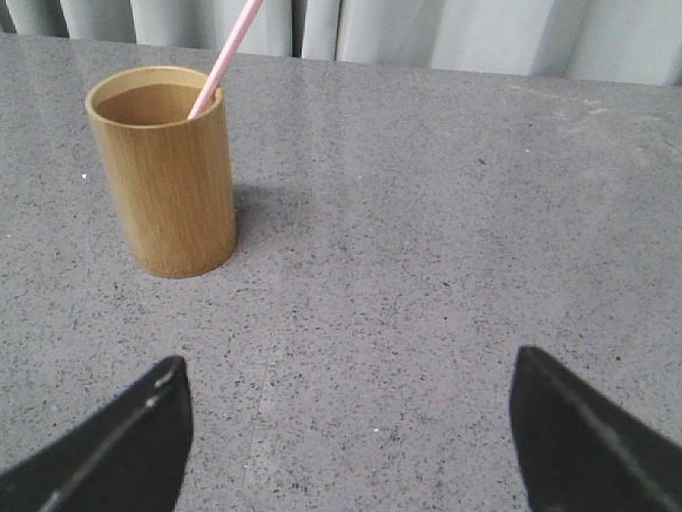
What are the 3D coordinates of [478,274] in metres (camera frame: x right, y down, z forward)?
(0.105, 0.014, 0.442)

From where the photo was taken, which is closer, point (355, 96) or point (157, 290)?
point (157, 290)

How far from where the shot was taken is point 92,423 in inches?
3.43

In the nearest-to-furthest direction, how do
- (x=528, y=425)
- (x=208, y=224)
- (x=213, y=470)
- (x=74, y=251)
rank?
(x=528, y=425) < (x=213, y=470) < (x=208, y=224) < (x=74, y=251)

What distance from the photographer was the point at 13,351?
0.374 m

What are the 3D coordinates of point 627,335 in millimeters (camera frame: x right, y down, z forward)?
(200, 55, 406)

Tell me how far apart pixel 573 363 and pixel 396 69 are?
422 millimetres

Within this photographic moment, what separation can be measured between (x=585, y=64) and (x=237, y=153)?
1.500ft

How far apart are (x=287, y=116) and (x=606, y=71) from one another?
40.9 centimetres

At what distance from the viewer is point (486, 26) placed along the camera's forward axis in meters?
0.673

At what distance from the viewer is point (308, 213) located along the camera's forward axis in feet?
1.594

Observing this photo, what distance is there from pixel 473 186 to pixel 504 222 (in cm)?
5.3

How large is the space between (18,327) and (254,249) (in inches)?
6.51

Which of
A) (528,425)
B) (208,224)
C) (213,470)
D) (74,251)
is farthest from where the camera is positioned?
(74,251)

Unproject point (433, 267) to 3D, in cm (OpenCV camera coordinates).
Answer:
(7.2, 0.9, 44.6)

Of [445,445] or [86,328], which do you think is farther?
[86,328]

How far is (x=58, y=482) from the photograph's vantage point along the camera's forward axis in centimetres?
7.2

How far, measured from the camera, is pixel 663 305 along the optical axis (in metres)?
0.426

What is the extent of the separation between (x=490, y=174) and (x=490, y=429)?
0.874ft

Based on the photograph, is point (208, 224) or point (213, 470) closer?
point (213, 470)

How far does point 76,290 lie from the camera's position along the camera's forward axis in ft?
1.351

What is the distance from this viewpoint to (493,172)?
0.542m

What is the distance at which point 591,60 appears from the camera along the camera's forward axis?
0.707 meters
